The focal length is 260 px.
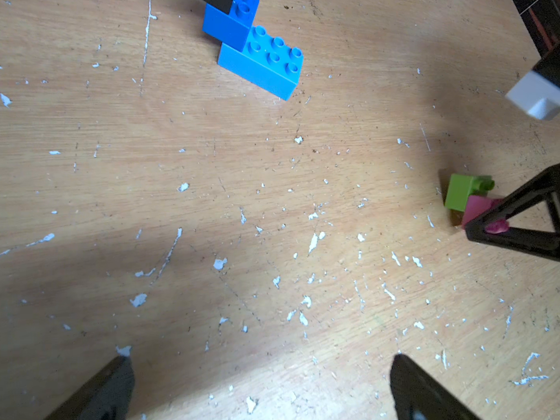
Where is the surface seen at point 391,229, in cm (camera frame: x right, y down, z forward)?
(9.5, 1.6, 24.0)

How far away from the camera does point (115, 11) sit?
18.2 cm

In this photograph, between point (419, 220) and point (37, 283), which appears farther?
point (419, 220)

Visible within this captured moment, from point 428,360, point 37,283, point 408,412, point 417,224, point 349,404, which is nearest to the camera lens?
point 408,412

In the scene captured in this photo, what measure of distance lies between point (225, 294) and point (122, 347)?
0.061 metres

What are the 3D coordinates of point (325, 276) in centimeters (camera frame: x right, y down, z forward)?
(3.2, 4.6, 19.8)

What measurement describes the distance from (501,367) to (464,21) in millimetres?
435

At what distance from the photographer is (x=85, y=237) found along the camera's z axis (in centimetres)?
13.7

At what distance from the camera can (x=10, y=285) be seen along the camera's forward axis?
0.117m

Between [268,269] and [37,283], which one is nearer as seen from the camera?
[37,283]

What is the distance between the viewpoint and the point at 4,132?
133mm

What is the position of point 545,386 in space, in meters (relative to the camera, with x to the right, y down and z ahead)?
(0.251, 0.158, 0.273)

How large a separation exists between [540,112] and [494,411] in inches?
8.88

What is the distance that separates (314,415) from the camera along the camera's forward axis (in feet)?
0.543

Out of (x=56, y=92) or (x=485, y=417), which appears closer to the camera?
(x=56, y=92)

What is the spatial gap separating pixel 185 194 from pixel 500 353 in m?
0.306

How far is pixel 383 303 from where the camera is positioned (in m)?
0.215

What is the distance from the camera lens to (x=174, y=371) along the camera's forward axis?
13.8cm

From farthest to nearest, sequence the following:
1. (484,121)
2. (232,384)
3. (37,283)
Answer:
(484,121)
(232,384)
(37,283)

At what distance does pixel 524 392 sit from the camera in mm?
257

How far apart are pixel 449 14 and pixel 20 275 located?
0.552 meters

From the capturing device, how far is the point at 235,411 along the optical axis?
0.146m

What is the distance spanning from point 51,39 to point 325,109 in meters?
0.207
